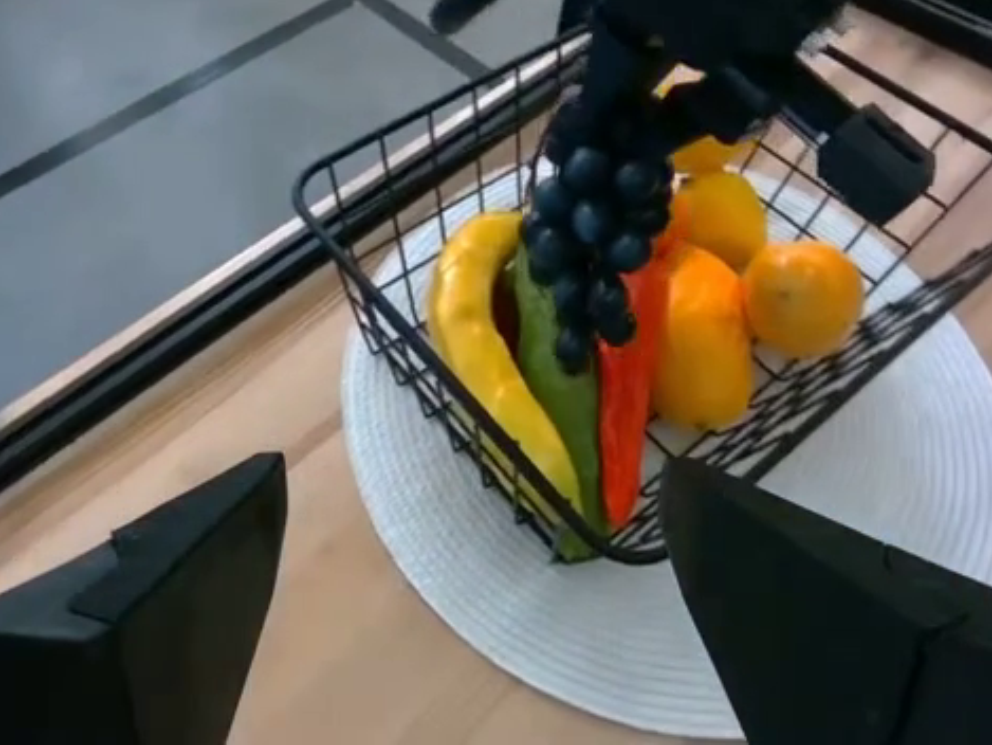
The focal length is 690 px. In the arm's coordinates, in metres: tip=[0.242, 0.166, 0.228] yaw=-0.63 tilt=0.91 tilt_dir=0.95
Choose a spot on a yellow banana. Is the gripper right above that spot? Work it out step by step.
Yellow banana: at (489, 365)
Going straight down, the gripper lands at: (455, 690)
Gap right in the picture: about 0.018 m
Gap up in the picture: about 0.138 m
Picture right, in the arm's axes = (cos(yaw), sin(yaw)) = (cos(-0.63), sin(-0.63)) = (0.808, -0.589)
Picture up, in the arm's axes = (-sin(yaw), cos(yaw)) = (0.589, 0.808)
Move = gap right * picture right + gap up * picture up = 0.018 * (0.808, -0.589) + 0.138 * (0.589, 0.808) = (0.096, 0.101) m
Goal = tip + move = (0.242, 0.166) + (0.096, 0.101) = (0.338, 0.267) m
Length of the move = sqrt(0.096^2 + 0.101^2) = 0.139 m
Lined up (within 0.02 m)? 0.139 >= 0.02, so no
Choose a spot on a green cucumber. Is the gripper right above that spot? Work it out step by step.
Green cucumber: at (542, 375)
Going straight down, the gripper lands at: (455, 690)
Gap right in the picture: about 0.046 m
Gap up in the picture: about 0.137 m
Picture right, in the arm's axes = (cos(yaw), sin(yaw)) = (cos(-0.63), sin(-0.63)) = (0.808, -0.589)
Picture up, in the arm's axes = (-sin(yaw), cos(yaw)) = (0.589, 0.808)
Move = gap right * picture right + gap up * picture up = 0.046 * (0.808, -0.589) + 0.137 * (0.589, 0.808) = (0.118, 0.084) m
Goal = tip + move = (0.242, 0.166) + (0.118, 0.084) = (0.360, 0.250) m
Length of the move = sqrt(0.118^2 + 0.084^2) = 0.145 m
Lined up (within 0.02 m)? 0.145 >= 0.02, so no
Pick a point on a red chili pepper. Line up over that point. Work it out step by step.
Red chili pepper: at (625, 386)
Going straight down, the gripper lands at: (455, 690)
Gap right in the picture: about 0.084 m
Gap up in the picture: about 0.126 m
Picture right, in the arm's axes = (cos(yaw), sin(yaw)) = (cos(-0.63), sin(-0.63)) = (0.808, -0.589)
Picture up, in the arm's axes = (-sin(yaw), cos(yaw)) = (0.589, 0.808)
Move = gap right * picture right + gap up * picture up = 0.084 * (0.808, -0.589) + 0.126 * (0.589, 0.808) = (0.142, 0.052) m
Goal = tip + move = (0.242, 0.166) + (0.142, 0.052) = (0.384, 0.218) m
Length of the move = sqrt(0.142^2 + 0.052^2) = 0.151 m
Lined up before the move (within 0.02 m)? 0.151 >= 0.02, so no
